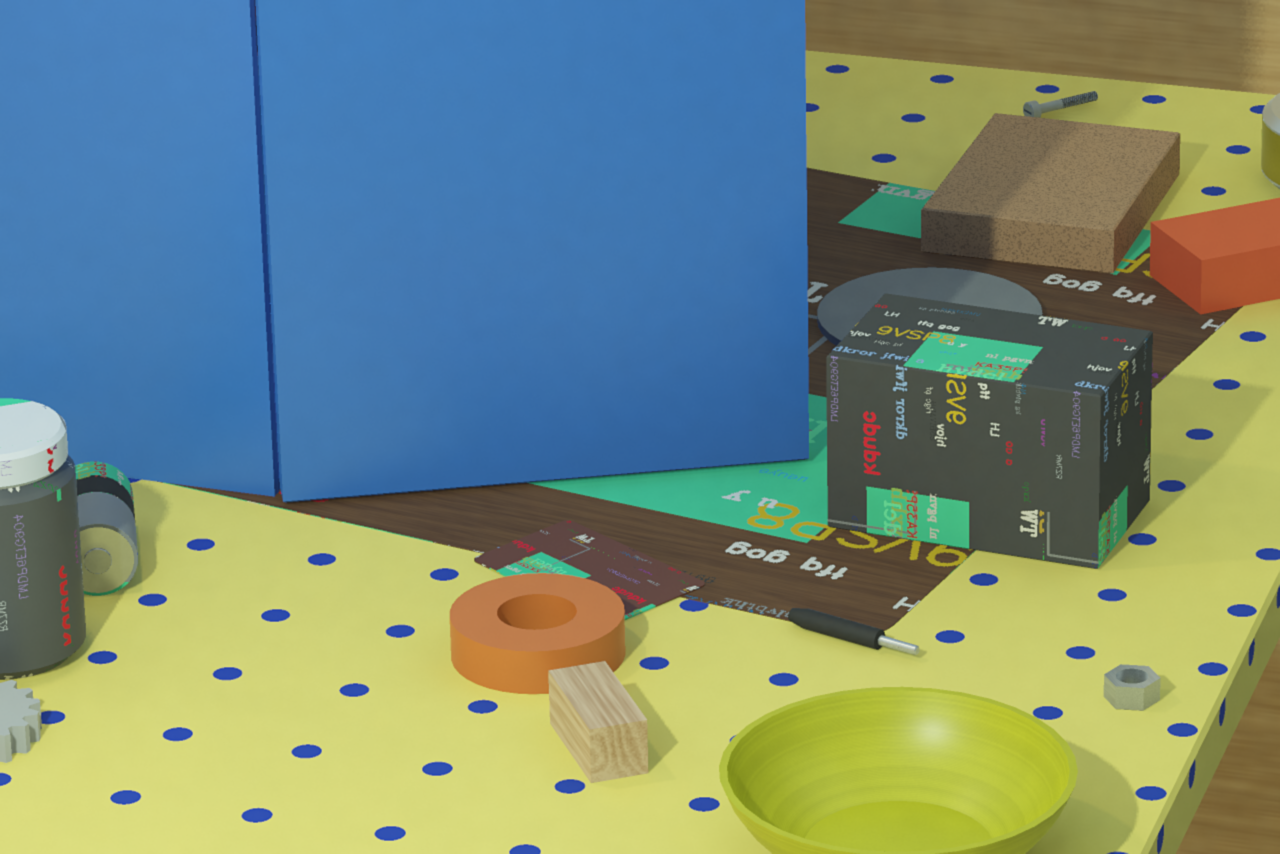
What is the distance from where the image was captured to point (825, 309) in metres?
2.66

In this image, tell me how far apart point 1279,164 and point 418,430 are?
505mm

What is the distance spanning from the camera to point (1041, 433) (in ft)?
7.90

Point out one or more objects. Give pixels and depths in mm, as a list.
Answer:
- bolt (1057, 104): 2879 mm

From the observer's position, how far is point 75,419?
252.0 centimetres

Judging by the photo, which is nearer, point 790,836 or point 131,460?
point 790,836

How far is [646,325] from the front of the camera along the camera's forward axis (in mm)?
2484

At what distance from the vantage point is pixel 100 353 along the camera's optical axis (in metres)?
2.50

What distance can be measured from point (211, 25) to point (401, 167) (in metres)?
0.10

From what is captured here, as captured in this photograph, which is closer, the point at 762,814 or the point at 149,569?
the point at 762,814

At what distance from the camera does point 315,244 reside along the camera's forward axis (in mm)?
2446

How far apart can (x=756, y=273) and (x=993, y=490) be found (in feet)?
0.47

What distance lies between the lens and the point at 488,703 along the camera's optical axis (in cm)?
232.8

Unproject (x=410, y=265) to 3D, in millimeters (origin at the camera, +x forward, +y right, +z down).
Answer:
(2457, -95, -67)

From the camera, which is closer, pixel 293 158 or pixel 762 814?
pixel 762 814

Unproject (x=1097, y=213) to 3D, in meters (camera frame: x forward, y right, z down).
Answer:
(2.710, 0.210, -0.098)

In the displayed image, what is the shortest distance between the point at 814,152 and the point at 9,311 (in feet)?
1.62

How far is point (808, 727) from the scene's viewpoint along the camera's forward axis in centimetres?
224.3
